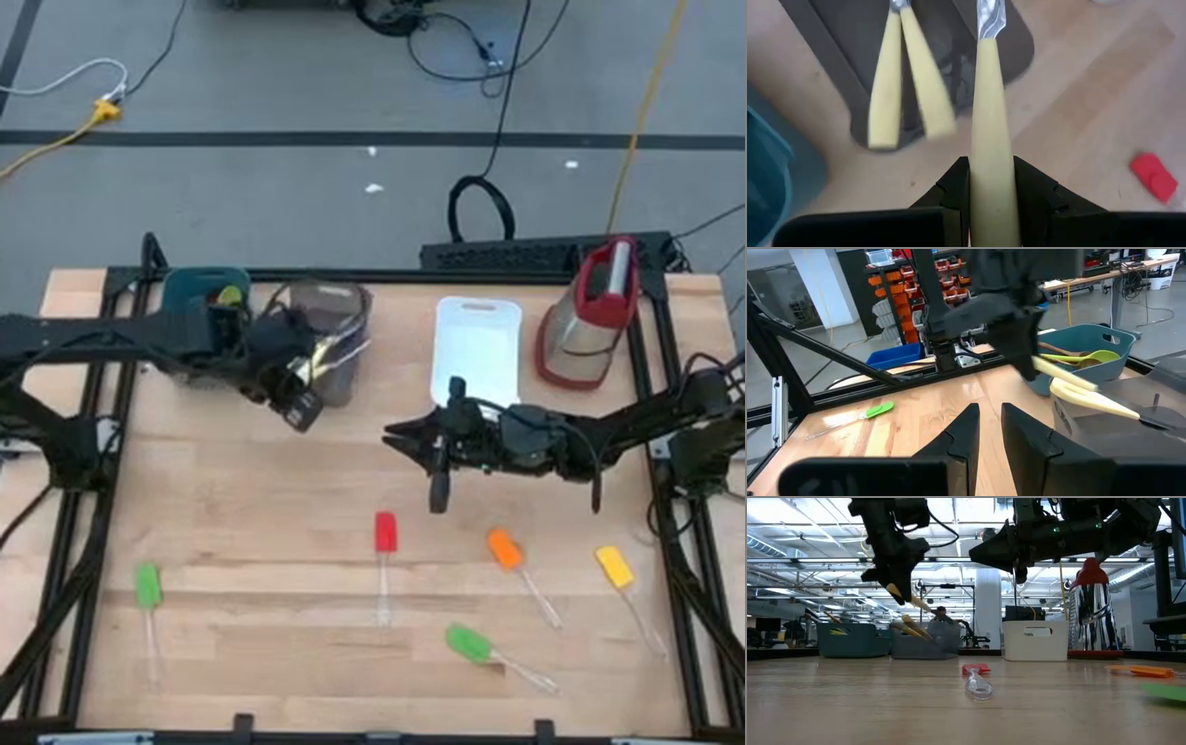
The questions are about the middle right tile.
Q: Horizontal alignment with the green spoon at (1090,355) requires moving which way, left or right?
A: right
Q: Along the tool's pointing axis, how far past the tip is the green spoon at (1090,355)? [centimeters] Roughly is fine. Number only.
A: 32
